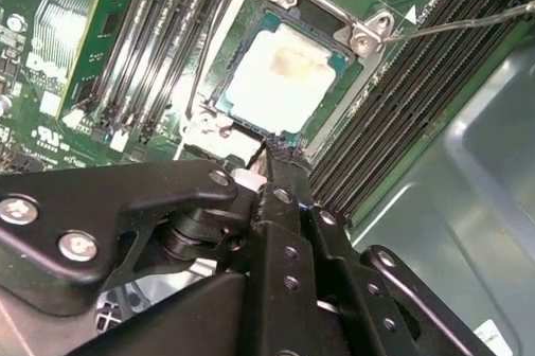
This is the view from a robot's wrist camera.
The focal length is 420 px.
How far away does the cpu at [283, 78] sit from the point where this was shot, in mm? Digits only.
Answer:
200
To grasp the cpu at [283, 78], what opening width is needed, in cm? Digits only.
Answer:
4.3
